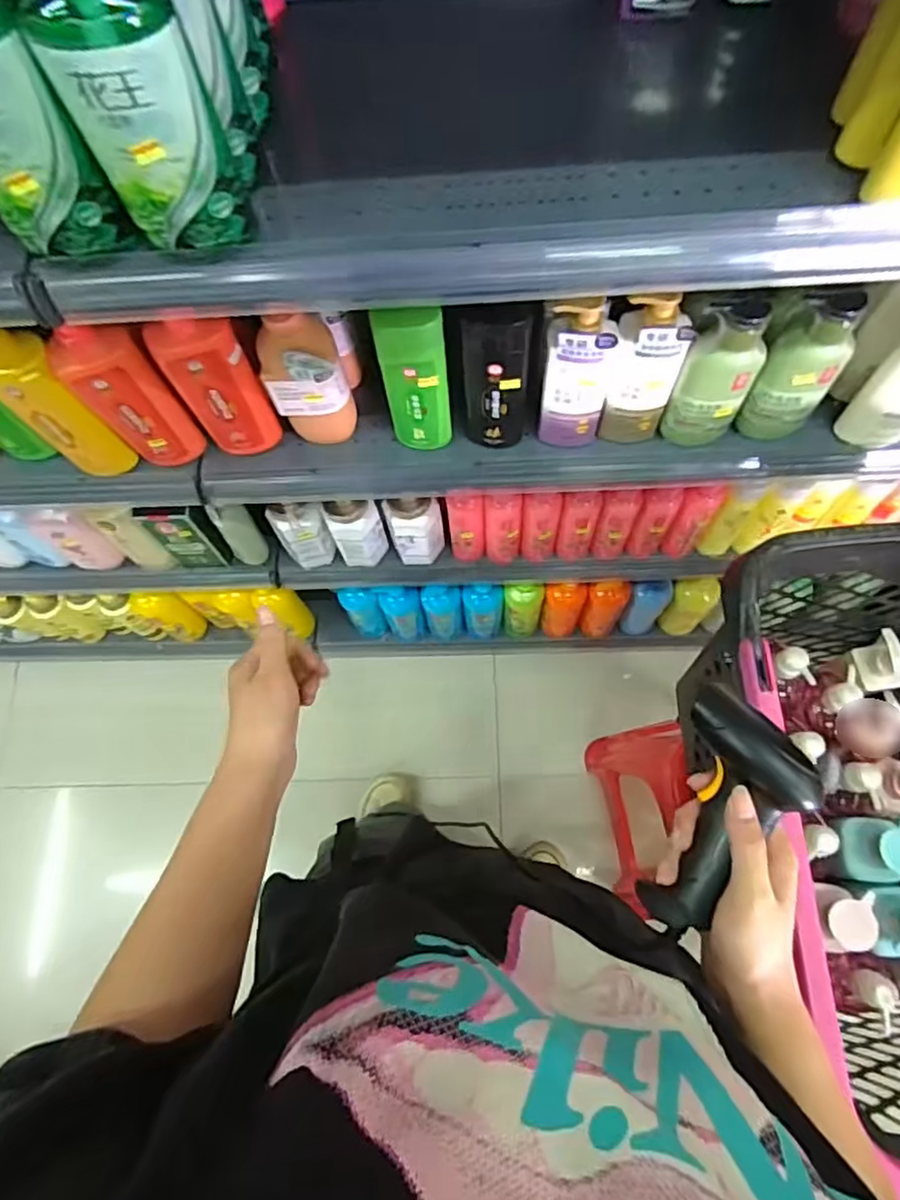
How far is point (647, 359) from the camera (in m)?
0.691
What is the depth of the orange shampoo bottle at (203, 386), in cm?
73.8
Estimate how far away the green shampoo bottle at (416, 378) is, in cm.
73.4
